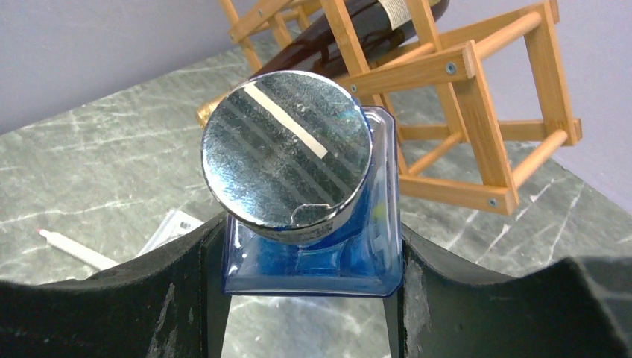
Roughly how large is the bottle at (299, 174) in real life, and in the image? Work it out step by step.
Actual span ≈ 6.1 cm
Edge pixels: (294, 71), (307, 295)
Span in the image = sqrt((307 - 294)^2 + (295 - 71)^2) = 224 px
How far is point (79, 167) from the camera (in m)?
0.40
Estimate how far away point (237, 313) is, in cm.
32.5
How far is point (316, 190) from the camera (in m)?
0.07
